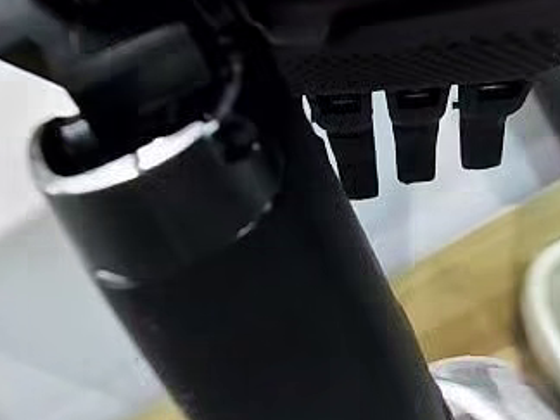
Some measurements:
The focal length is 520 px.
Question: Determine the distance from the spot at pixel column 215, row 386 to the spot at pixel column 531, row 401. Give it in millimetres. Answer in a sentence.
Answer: Measured point to point, the spot at pixel column 215, row 386 and the spot at pixel column 531, row 401 are 149 mm apart.

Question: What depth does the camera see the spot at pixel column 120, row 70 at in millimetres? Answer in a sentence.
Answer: Relative to the camera, the spot at pixel column 120, row 70 sits at a depth of 60 mm.

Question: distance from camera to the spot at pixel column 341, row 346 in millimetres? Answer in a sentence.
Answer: The spot at pixel column 341, row 346 lies at roughly 76 mm from the camera.

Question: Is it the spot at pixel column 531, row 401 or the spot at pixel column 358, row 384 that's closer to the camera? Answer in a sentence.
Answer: Of the two, the spot at pixel column 531, row 401 and the spot at pixel column 358, row 384, the one nearest the camera is the spot at pixel column 358, row 384.

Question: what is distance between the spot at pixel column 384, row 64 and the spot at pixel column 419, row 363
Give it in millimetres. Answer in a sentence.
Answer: The spot at pixel column 384, row 64 and the spot at pixel column 419, row 363 sit about 50 mm from each other.

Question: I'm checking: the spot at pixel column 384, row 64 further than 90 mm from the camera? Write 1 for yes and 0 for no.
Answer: 0

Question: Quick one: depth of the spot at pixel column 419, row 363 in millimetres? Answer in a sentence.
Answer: Seen from the camera, the spot at pixel column 419, row 363 lies at a depth of 86 mm.

